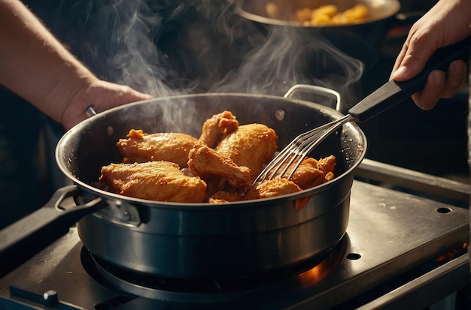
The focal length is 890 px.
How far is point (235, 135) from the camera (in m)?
0.963
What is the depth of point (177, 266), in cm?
80.0
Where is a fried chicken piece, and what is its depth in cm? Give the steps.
Pixel: (154, 182)
Edge pixels: (101, 173), (205, 191)
Apparent span = sqrt((205 - 101)^2 + (191 - 173)^2) = 106 px
Real span ≈ 9.9 cm
Distance = focal length * real span / apparent span = 890 * 9.9 / 106 = 83.1 cm
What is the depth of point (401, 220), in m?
0.955
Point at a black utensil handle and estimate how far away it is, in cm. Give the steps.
Pixel: (408, 86)
Edge pixels: (354, 116), (470, 43)
Apparent span = sqrt((470 - 354)^2 + (116 - 43)^2) = 137 px
Real span ≈ 14.1 cm
Distance = focal length * real span / apparent span = 890 * 14.1 / 137 = 91.6 cm
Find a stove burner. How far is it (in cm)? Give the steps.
Pixel: (209, 285)
Edge pixels: (92, 276), (340, 260)
Apparent span = sqrt((340 - 92)^2 + (276 - 260)^2) = 249 px
Real span ≈ 23.5 cm
Distance = focal length * real span / apparent span = 890 * 23.5 / 249 = 84.0 cm
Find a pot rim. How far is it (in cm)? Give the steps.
Pixel: (204, 205)
Edge pixels: (57, 162), (364, 155)
Apparent span = sqrt((364 - 57)^2 + (162 - 155)^2) = 307 px
Real span ≈ 26.7 cm
Distance = focal length * real span / apparent span = 890 * 26.7 / 307 = 77.4 cm
